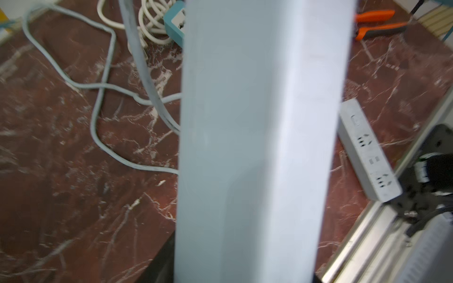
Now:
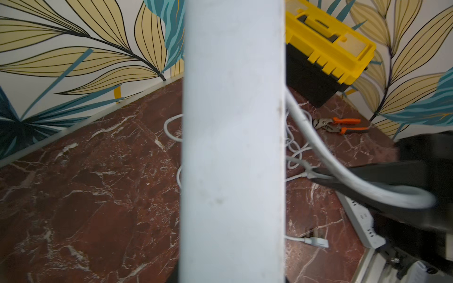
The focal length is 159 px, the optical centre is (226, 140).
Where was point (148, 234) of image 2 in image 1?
[70, 206]
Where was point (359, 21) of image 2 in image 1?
out of view
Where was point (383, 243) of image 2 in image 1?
[399, 193]
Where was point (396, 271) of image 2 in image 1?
[407, 226]
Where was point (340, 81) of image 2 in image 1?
out of view
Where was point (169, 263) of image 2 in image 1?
[99, 237]
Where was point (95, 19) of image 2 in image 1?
out of view
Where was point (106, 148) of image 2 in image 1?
out of view
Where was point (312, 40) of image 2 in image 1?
out of view
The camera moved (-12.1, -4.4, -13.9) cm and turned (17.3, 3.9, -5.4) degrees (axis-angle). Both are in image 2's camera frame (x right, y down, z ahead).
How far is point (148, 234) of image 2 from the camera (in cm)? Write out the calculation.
Match in image 1: (70, 206)
Lens distortion: small, but non-square pixels can throw off triangulation
Depth ≈ 34.9 cm
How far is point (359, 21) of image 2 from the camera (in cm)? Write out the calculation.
Match in image 1: out of view, so can't triangulate
Depth ≈ 51.3 cm
